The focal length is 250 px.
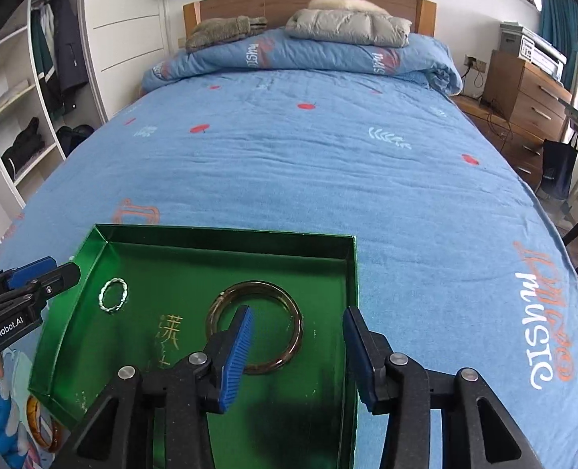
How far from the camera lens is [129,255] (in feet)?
0.789

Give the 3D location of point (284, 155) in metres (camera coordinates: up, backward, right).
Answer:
(0.124, -0.376, -0.007)

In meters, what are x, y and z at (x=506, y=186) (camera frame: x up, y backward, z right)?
(0.103, -0.336, 0.423)

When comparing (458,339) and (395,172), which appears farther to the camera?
(395,172)

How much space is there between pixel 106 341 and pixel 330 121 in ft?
1.718

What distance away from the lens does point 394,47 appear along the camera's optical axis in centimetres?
77.0

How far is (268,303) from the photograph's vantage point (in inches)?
7.87

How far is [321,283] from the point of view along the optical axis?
21.1 centimetres

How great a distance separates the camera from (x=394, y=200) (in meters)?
0.297

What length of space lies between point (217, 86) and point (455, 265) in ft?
3.002

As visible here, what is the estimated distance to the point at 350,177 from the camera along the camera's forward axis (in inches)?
13.09

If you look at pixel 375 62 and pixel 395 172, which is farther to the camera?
pixel 375 62

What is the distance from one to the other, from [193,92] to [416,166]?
0.791m

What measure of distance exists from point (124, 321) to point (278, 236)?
0.568 feet

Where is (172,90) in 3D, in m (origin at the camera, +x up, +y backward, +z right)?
(0.633, -0.859, -0.512)

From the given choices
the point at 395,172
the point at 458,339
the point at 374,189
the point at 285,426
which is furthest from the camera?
the point at 395,172

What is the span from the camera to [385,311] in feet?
0.637

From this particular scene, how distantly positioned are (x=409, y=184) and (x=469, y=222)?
0.104 m

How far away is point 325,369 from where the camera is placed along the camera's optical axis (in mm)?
162

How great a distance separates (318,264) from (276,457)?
16.7 cm

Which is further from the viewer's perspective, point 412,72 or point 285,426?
point 412,72

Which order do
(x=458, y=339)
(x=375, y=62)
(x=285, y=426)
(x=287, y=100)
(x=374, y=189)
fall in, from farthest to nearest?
(x=375, y=62)
(x=287, y=100)
(x=374, y=189)
(x=458, y=339)
(x=285, y=426)

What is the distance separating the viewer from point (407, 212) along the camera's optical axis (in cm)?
27.9
